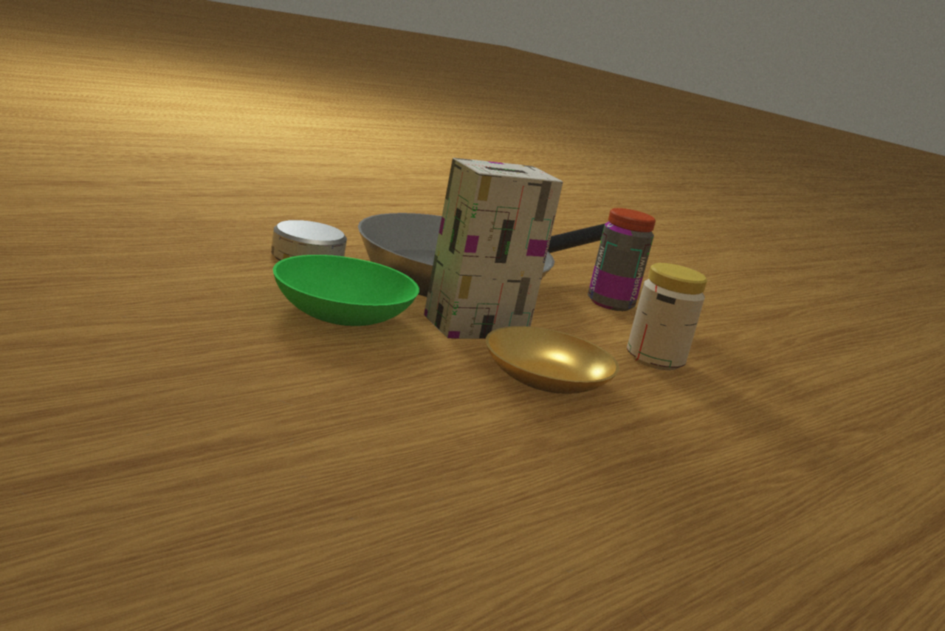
Distance of the can seen at (306, 239) from the lens? Tell me briefly. -> About 102 cm from the camera.
Tell me how far into the scene the box seen at (491, 247) sits, measured from the camera. Tell me briefly. -> The box seen at (491, 247) sits about 89 cm away.
I need to know if the bowl seen at (551, 359) is closer than 200 cm to the camera. -> yes
is the spot at pixel (286, 57) more distant from the lens than the jar seen at (667, 316) -> yes
Range to the spot at pixel (506, 185)? Tell me briefly. -> Somewhere near 88 cm.
How far into the scene is the spot at pixel (270, 261), counting from the camera? Tell me briefly. -> 104 cm.
